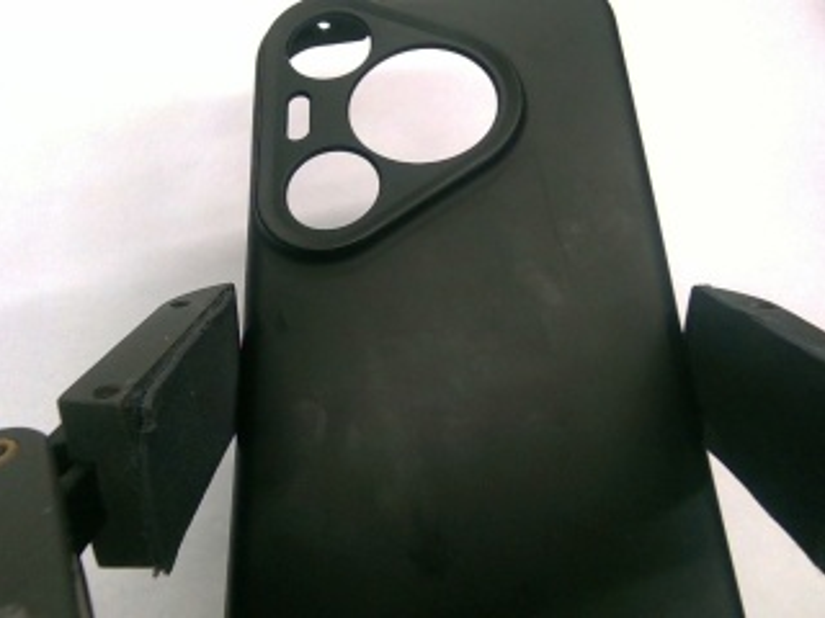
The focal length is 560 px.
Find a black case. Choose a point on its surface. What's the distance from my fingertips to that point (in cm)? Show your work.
Where the fingertips would meet: at (452, 319), depth ≈ 11.2 cm
Black case: at (473, 477), depth ≈ 8.3 cm
Ahead = object depth - fingertip depth = 8.3 - 11.2 = -2.9 cm
Right of the fingertips ≈ 0.1 cm
Down from the fingertips ≈ 2.3 cm
Distance = √(ahead² + right² + down²) = √((-2.9)² + 0.1² + 2.3²) = 3.7 cm
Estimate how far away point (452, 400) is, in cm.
8.7
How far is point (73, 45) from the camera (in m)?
0.189
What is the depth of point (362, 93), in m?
0.206
